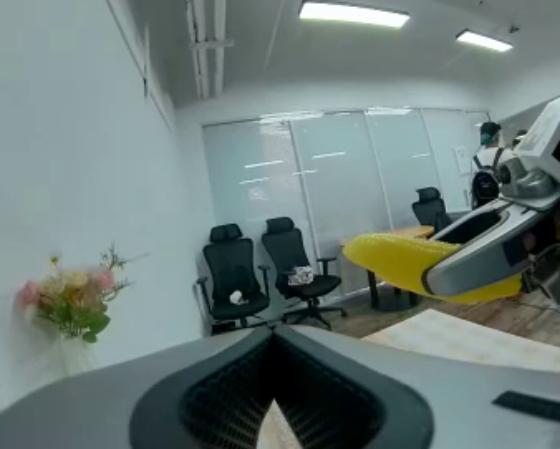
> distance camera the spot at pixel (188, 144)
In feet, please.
around 8.4 feet
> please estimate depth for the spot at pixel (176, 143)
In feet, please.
around 7.9 feet
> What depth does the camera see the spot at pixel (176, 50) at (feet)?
around 7.7 feet
